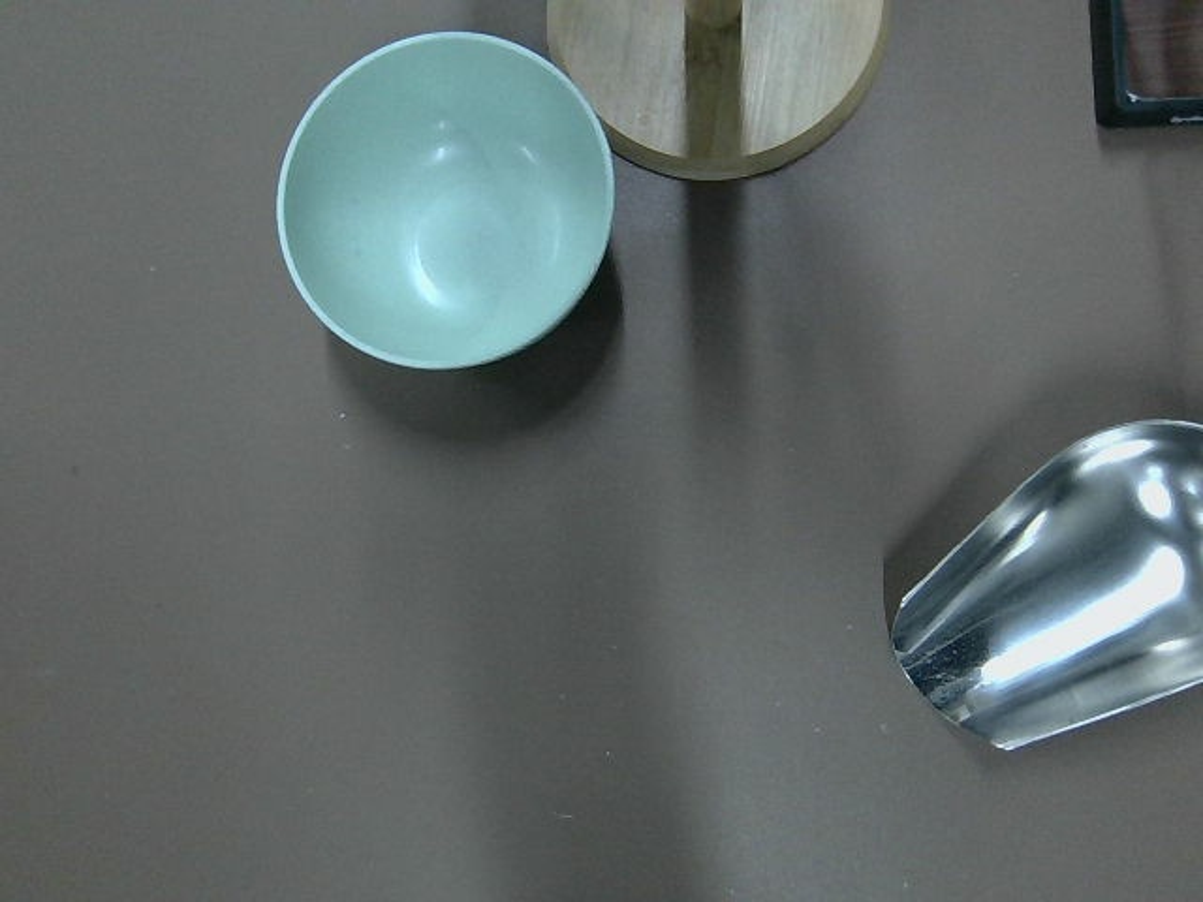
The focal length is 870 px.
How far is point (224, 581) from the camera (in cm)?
39.6
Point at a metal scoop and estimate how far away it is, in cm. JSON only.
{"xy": [1059, 621], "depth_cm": 33.8}
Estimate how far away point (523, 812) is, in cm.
37.3
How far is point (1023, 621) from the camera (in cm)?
34.0
